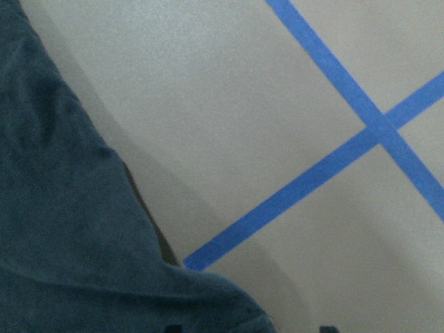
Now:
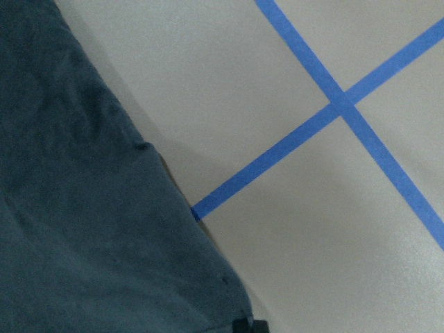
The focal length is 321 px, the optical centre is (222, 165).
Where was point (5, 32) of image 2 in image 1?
out of view
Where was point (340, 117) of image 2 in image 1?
[379, 145]
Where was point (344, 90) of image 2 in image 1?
[383, 112]
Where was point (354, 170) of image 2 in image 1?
[400, 213]
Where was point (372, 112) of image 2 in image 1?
[421, 139]
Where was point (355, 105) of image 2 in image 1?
[398, 130]
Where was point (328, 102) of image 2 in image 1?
[364, 126]
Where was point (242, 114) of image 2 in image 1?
[255, 139]
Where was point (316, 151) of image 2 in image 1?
[349, 188]
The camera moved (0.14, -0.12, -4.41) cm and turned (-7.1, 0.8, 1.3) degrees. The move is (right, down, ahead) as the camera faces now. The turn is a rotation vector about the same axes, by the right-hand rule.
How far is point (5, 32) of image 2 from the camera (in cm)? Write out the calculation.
Same point in image 1: out of view, so can't triangulate
Depth ≈ 21.0 cm
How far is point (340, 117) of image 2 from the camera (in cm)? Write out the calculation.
Same point in image 1: (379, 145)
Lens distortion: small
Corrected for the turn = (379, 145) rotated by (7.1, -0.8, -1.3) degrees = (375, 101)
Disparity in x = 375 − 340 = 35 px
Pixels from centre = 375 − 222 = 153 px
Depth = (focal length × move right − pixels from centre × move ahead) / disparity = (321 × 0.14 − 153 × (-4.41)) / 35 = (44.94 − (-674.73)) / 35 = 719.67 / 35 = 20.6 cm
